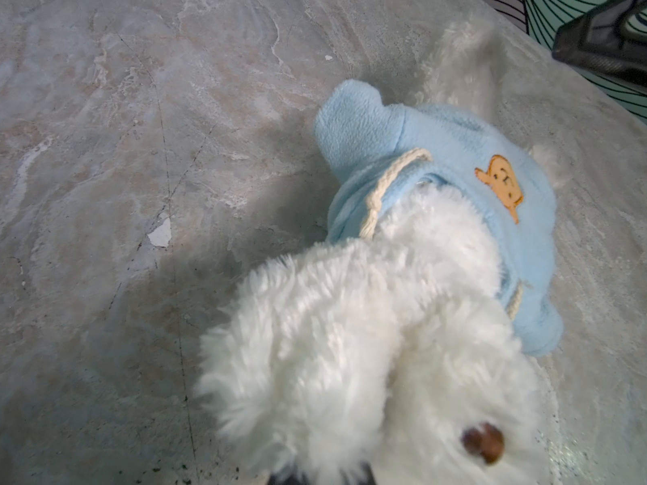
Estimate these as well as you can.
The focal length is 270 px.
By my estimate, the surface at (x=636, y=178) is three hundred forty-four millimetres from the camera.
The camera depth at the surface at (x=180, y=375) is one hundred sixty millimetres.
The surface at (x=602, y=100) sits deeper in the scene than the surface at (x=483, y=401), by three hundred twenty-four millimetres.
In this image, the depth of the surface at (x=167, y=405) is roughly one hundred fifty-three millimetres.
From where the picture was taken, the surface at (x=540, y=197) is about one hundred seventy-eight millimetres away.
The distance between the lens and the surface at (x=378, y=76) is three hundred ten millimetres.
distance from the surface at (x=636, y=178) to the surface at (x=483, y=401) is roughly four hundred forty-six millimetres
